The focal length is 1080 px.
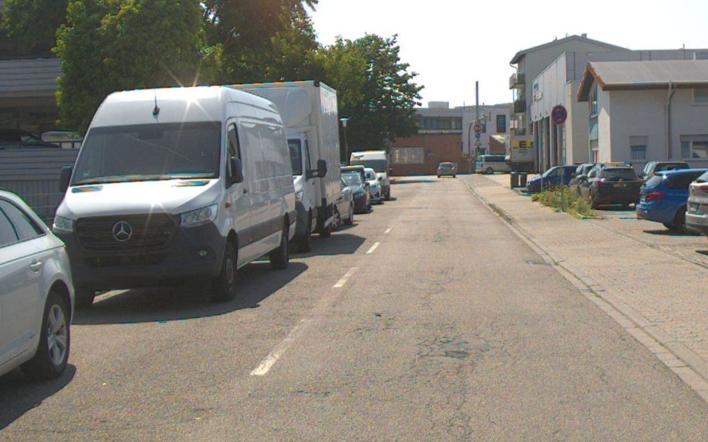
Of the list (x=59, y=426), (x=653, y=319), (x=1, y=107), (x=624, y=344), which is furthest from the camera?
(x=1, y=107)

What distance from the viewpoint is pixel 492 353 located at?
968 centimetres

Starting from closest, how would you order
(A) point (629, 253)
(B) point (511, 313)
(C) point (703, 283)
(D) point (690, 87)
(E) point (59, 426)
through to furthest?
1. (E) point (59, 426)
2. (B) point (511, 313)
3. (C) point (703, 283)
4. (A) point (629, 253)
5. (D) point (690, 87)

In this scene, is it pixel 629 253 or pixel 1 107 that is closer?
pixel 629 253

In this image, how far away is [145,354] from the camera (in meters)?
10.4

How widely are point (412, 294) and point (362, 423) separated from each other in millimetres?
6975

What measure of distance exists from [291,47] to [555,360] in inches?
1972

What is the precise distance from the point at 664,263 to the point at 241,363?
9605 mm

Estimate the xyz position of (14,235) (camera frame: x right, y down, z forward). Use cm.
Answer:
(-256, 9, 852)

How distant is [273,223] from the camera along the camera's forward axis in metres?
16.1

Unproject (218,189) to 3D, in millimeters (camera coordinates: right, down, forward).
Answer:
(-1605, -372, 13126)

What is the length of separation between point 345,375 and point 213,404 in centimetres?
119

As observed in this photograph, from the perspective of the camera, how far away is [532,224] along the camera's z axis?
28.8 metres

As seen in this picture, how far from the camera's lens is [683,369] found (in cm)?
861

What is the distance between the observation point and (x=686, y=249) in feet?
63.6

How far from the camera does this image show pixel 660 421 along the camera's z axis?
693cm

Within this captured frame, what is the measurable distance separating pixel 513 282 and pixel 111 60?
11.8 meters

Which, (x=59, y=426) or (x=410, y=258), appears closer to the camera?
(x=59, y=426)

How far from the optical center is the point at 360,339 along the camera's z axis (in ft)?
34.3

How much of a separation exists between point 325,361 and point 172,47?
1527 cm

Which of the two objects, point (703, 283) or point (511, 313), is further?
point (703, 283)

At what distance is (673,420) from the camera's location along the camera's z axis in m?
6.92

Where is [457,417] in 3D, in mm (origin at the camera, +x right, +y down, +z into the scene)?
(690, 1246, 7188)
